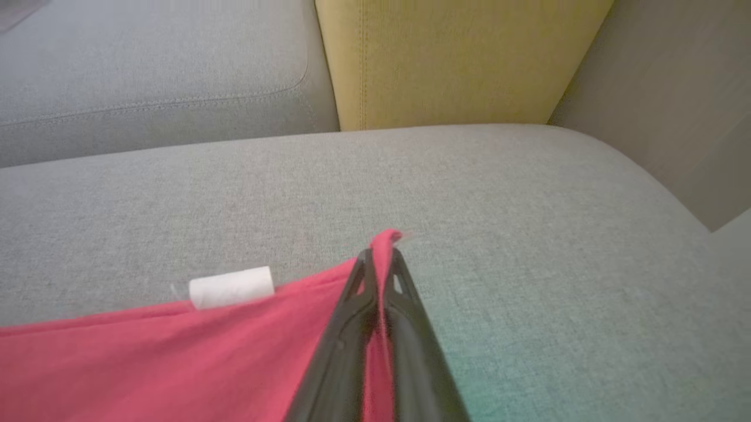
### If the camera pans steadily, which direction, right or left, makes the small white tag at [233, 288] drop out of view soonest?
Right.

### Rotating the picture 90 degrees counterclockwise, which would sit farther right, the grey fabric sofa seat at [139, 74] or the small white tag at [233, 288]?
The small white tag.

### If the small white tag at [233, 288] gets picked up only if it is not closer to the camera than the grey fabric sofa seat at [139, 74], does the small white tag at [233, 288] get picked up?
No.

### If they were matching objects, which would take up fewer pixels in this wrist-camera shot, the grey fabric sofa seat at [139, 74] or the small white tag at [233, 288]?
The grey fabric sofa seat.

